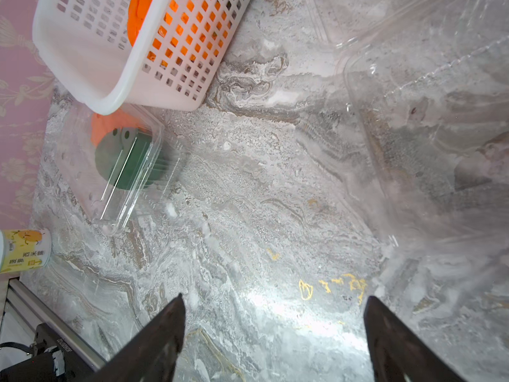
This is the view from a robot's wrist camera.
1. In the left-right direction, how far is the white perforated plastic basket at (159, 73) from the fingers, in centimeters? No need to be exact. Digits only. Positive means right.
-11
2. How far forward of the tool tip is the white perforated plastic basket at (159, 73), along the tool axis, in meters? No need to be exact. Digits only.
0.16
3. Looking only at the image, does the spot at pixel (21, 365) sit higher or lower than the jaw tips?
lower
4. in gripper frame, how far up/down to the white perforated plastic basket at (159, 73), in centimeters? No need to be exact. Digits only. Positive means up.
9
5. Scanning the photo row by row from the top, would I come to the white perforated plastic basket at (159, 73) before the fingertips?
yes
